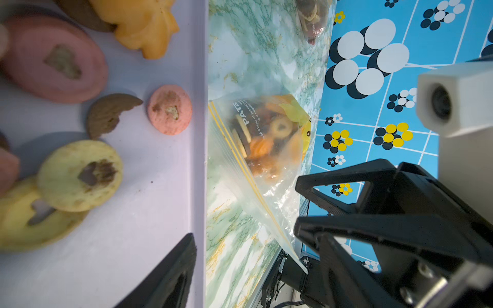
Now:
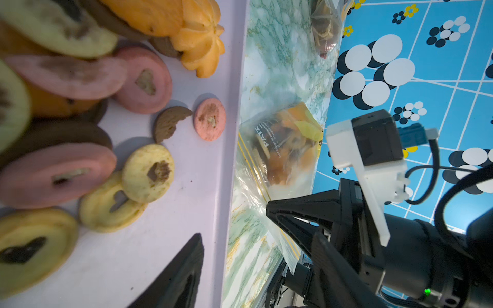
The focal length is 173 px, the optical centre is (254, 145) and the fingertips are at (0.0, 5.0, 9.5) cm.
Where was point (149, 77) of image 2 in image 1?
[69, 56]
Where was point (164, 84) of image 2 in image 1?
[94, 65]
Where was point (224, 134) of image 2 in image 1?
[191, 126]
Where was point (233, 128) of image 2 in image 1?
[201, 119]
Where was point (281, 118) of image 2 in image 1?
[263, 101]
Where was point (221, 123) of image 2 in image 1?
[186, 115]
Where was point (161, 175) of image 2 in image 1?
[102, 177]
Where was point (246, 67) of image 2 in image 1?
[216, 51]
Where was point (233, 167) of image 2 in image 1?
[205, 164]
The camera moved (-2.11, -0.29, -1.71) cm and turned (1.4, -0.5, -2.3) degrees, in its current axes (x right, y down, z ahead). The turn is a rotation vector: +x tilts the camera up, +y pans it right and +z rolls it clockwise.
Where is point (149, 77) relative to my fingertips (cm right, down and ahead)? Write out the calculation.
Match in image 1: (69, 56)
Lens distortion: small
Corrected for the turn = (69, 56) rotated by (-1.4, 0.5, 2.3) degrees = (78, 55)
Shift in x = 78 − 149 = -71 px
Pixels from centre = 78 − 254 = -176 px
Depth = (focal length × move right − pixels from centre × move ahead) / shift = (173 × (-2.11) − (-176) × (-1.71)) / (-71) = (-365.03 − 300.96) / (-71) = -665.99 / (-71) = 9.4 cm
Right of the camera ≈ -5.7 cm
Down from the camera ≈ -3.4 cm
Offset = (right, down, depth) − fingertips = (-5.7, -3.4, 9.4) − (0.0, 5.0, 9.5) = (-5.7, -8.4, -0.1) cm
Would the fingertips close on that exact spot? no
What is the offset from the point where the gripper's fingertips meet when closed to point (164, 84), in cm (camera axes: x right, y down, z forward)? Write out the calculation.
Match in image 1: (94, 65)
Lens distortion: small
Corrected for the turn = (94, 65) rotated by (-1.4, 0.5, 2.3) degrees = (102, 65)
Shift in x = 102 − 164 = -62 px
Pixels from centre = 102 − 254 = -152 px
Depth = (focal length × move right − pixels from centre × move ahead) / shift = (173 × (-2.11) − (-152) × (-1.71)) / (-62) = (-365.03 − 259.92) / (-62) = -624.95 / (-62) = 10.1 cm
Right of the camera ≈ -5.3 cm
Down from the camera ≈ -3.3 cm
Offset = (right, down, depth) − fingertips = (-5.3, -3.3, 10.1) − (0.0, 5.0, 9.5) = (-5.3, -8.3, 0.6) cm
Would the fingertips close on that exact spot? no
